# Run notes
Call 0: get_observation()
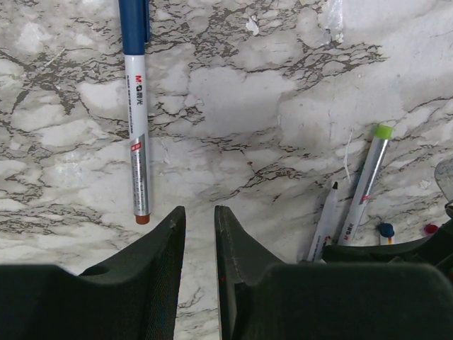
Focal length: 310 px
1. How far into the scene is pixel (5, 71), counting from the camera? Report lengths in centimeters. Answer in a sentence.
From the viewpoint of this photo, pixel (5, 71) is 14.7 centimetres away.
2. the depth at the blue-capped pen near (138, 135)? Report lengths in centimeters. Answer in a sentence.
The range from the camera to the blue-capped pen near (138, 135) is 16.7 centimetres.
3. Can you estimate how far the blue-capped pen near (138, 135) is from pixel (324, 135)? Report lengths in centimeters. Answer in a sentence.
The Euclidean distance from pixel (324, 135) to the blue-capped pen near (138, 135) measures 12.2 centimetres.
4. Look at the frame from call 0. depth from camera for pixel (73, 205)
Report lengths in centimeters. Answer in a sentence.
The z-distance from the camera to pixel (73, 205) is 18.3 centimetres.
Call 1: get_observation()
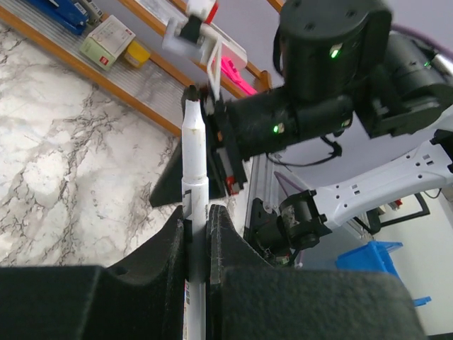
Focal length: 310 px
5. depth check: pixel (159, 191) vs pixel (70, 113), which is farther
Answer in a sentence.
For pixel (159, 191) versus pixel (70, 113), the deeper object is pixel (70, 113).
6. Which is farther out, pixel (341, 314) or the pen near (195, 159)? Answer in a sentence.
Looking at pixel (341, 314) and the pen near (195, 159), the one further back is the pen near (195, 159).
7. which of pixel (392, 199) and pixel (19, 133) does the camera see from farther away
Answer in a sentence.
Between pixel (392, 199) and pixel (19, 133), the more distant from the lens is pixel (392, 199).
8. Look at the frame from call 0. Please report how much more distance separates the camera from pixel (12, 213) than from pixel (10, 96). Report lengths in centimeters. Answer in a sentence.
Relative to pixel (10, 96), pixel (12, 213) is further back by 2.4 centimetres.
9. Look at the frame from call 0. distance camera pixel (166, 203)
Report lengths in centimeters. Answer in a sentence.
The distance from the camera to pixel (166, 203) is 19.9 centimetres.
